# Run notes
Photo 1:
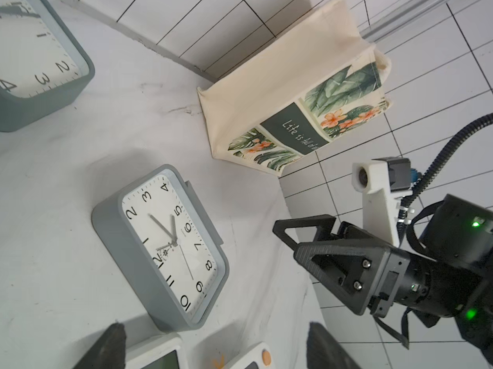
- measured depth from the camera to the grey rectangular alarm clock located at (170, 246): 11 inches
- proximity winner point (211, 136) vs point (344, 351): Point (344, 351)
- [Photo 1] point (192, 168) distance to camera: 15 inches
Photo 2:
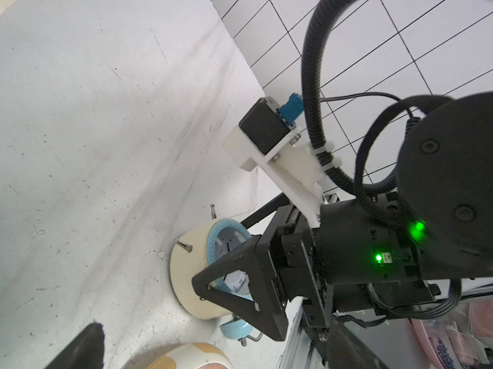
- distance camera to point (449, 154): 5 inches
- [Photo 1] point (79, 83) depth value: 8 inches
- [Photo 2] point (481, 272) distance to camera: 5 inches
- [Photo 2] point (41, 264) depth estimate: 6 inches
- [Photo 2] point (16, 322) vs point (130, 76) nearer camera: Point (16, 322)
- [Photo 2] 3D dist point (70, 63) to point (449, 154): 12 inches
